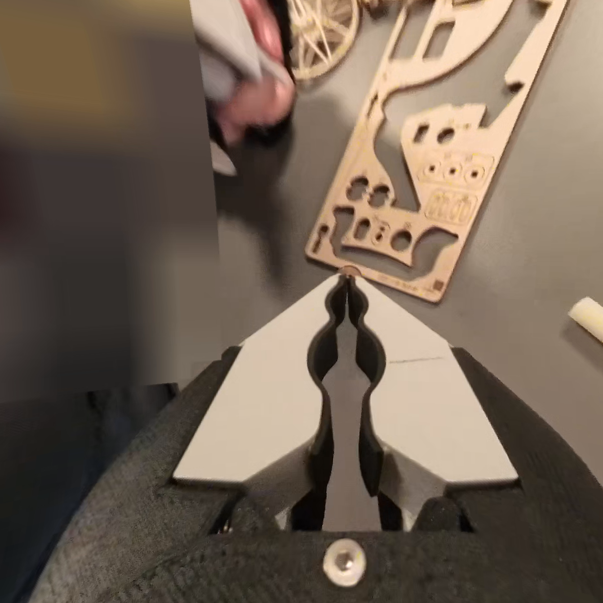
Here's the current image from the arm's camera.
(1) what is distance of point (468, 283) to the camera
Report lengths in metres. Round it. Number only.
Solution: 0.15
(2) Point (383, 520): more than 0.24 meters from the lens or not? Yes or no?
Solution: No
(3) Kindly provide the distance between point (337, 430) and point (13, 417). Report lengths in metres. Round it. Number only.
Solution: 0.19
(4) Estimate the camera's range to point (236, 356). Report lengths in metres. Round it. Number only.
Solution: 0.10
